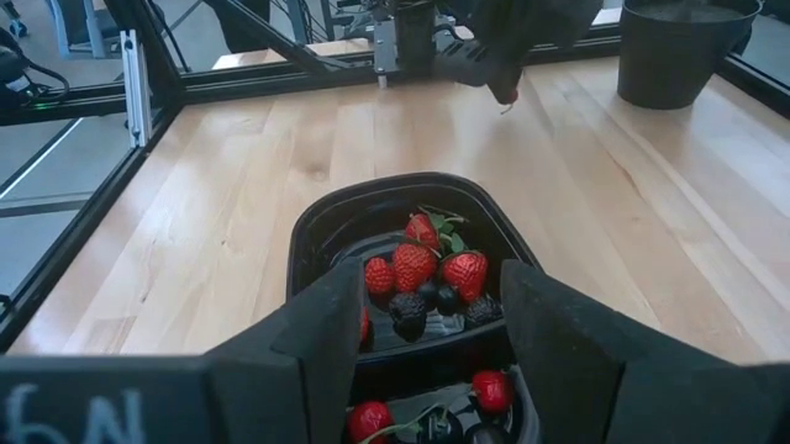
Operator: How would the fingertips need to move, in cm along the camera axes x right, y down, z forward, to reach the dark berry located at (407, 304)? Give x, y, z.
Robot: [-0.2, 3.6, 15.9]
